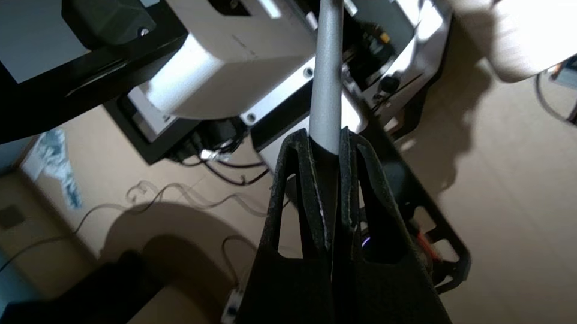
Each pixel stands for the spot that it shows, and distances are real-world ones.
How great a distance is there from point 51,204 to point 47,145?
27.2cm

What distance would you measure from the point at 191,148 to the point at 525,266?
3.336 feet

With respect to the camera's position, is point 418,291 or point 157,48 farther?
point 157,48

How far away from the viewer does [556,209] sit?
0.997 meters

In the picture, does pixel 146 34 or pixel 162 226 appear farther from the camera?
pixel 162 226

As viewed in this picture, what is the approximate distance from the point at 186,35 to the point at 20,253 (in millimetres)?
1544

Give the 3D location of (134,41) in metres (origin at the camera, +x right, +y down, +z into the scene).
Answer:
(-0.084, -0.066, 0.211)

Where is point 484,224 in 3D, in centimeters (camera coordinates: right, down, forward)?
(54.6, 17.4, 108.4)

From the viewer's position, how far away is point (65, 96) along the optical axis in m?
0.189

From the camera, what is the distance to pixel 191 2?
25.8 cm

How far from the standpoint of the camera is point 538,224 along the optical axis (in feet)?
3.367

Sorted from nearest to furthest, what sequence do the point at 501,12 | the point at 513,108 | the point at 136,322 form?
the point at 501,12, the point at 513,108, the point at 136,322

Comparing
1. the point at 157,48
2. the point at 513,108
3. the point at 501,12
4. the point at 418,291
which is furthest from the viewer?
the point at 513,108

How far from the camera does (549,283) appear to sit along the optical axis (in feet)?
3.503

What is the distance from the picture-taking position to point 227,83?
29.0 cm

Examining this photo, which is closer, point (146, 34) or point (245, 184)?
point (146, 34)

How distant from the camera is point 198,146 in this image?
51.2 centimetres

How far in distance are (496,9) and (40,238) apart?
1697 mm

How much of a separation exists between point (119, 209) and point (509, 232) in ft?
4.427

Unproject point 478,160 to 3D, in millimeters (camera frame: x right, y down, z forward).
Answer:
(505, -6, 1029)

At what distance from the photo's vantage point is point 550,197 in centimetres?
99.1

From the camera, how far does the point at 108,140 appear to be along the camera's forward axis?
4.711ft

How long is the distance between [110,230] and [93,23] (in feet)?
5.054
